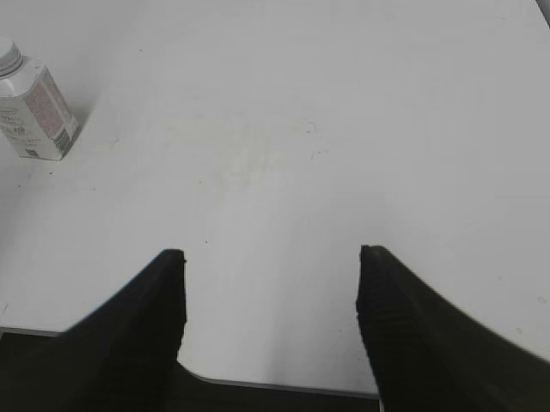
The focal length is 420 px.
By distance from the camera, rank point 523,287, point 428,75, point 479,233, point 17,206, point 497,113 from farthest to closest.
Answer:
point 428,75 → point 497,113 → point 17,206 → point 479,233 → point 523,287

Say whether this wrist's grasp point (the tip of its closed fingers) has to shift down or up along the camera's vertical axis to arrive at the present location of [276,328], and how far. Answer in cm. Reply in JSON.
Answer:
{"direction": "down", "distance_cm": 8.2}

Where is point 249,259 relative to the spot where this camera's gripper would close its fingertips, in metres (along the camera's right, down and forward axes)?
(-0.022, 0.035, 0.244)

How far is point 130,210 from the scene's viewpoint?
401mm

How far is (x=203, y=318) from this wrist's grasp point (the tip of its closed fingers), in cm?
23.4

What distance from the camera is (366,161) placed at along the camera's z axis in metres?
0.43

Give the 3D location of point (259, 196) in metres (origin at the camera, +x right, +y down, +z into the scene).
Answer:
(-0.016, 0.006, 0.407)

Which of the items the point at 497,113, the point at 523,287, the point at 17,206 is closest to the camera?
the point at 523,287

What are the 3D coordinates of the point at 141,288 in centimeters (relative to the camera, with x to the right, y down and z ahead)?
(-3.0, 2.1, 9.2)

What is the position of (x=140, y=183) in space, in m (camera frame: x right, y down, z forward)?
(-0.136, -0.007, 0.421)

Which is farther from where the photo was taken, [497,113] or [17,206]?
[497,113]

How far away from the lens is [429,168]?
0.42m

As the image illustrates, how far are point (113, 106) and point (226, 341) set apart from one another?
12.24 inches

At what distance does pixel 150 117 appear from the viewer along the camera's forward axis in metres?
0.48

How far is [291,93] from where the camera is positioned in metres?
0.50

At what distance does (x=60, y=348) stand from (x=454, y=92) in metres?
0.50

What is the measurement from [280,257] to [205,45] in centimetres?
33.3

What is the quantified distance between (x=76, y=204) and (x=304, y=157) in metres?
0.23

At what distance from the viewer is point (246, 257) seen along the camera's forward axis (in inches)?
14.40

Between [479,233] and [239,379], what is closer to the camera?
[239,379]

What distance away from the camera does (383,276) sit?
9.9 cm

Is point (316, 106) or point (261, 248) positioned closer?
point (261, 248)

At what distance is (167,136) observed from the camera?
0.46 metres

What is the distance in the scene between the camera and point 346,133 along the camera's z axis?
1.490ft

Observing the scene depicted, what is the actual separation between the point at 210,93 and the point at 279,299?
0.27m

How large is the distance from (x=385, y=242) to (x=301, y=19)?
36.4 cm

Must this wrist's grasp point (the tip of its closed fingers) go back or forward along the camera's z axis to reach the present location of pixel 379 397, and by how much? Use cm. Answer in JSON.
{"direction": "forward", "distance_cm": 18.0}
